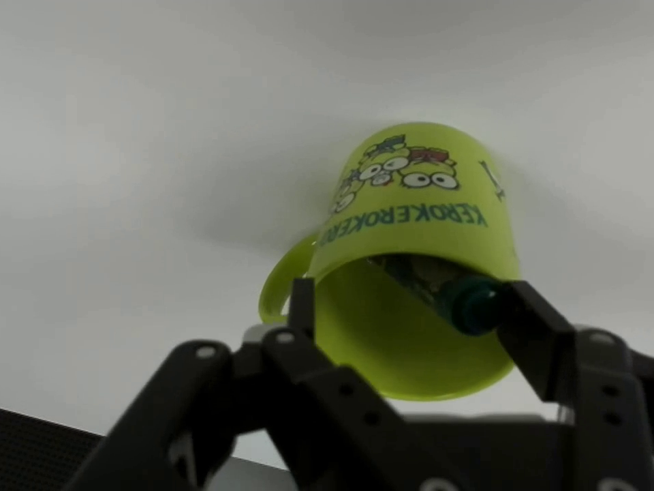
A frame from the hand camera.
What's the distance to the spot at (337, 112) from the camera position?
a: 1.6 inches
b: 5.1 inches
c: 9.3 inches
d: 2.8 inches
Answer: c: 9.3 inches
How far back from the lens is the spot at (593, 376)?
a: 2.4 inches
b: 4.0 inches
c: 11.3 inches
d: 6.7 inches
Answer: b: 4.0 inches
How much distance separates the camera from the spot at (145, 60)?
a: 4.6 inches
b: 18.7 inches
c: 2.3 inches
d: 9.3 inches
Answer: d: 9.3 inches
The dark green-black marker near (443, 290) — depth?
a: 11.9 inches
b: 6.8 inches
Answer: b: 6.8 inches
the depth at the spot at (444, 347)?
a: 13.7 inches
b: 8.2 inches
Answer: b: 8.2 inches
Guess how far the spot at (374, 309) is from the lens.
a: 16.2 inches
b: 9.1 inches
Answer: b: 9.1 inches
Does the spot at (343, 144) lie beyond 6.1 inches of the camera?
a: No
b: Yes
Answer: b: Yes
